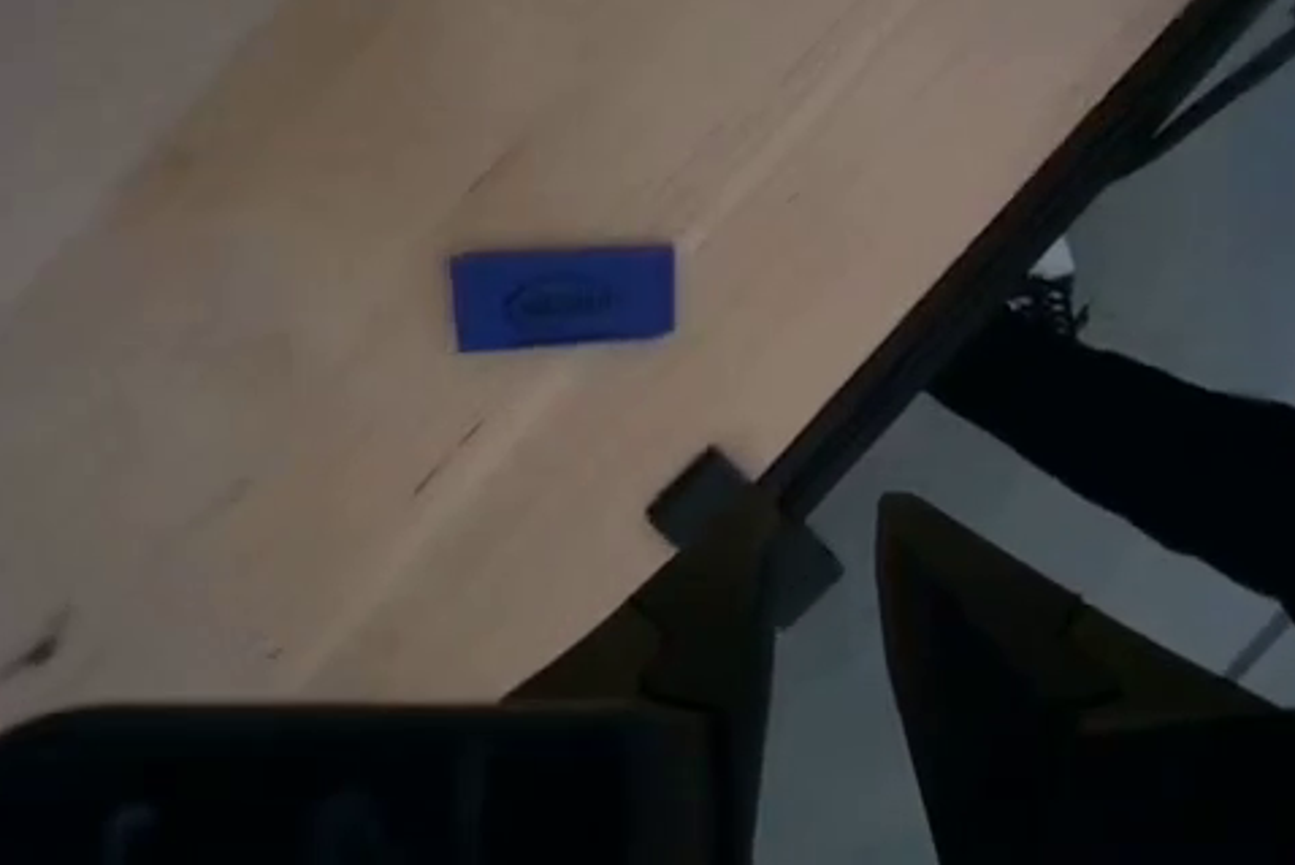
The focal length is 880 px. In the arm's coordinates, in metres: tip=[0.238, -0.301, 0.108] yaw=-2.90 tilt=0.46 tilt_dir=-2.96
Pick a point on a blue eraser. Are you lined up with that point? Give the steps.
Blue eraser: at (583, 294)
Spot straight below the gripper: (596, 314)
Error right in the image ≈ -0.003 m
Error up in the image ≈ 0.005 m
Image right, in the arm's axes = (cos(yaw), sin(yaw)) = (cos(-2.90), sin(-2.90)) = (-0.971, -0.239)
Image up, in the arm's axes = (-sin(yaw), cos(yaw)) = (0.239, -0.971)
Move = error right · image right + error up · image up = -0.003 · (-0.971, -0.239) + 0.005 · (0.239, -0.971) = (0.004, -0.004) m
Target = tip + move = (0.238, -0.301) + (0.004, -0.004) = (0.242, -0.305) m
Distance to move = √(0.004² + (-0.004)²) = 0.006 m
Lined up (within 0.02 m)? 0.006 < 0.02, so yes
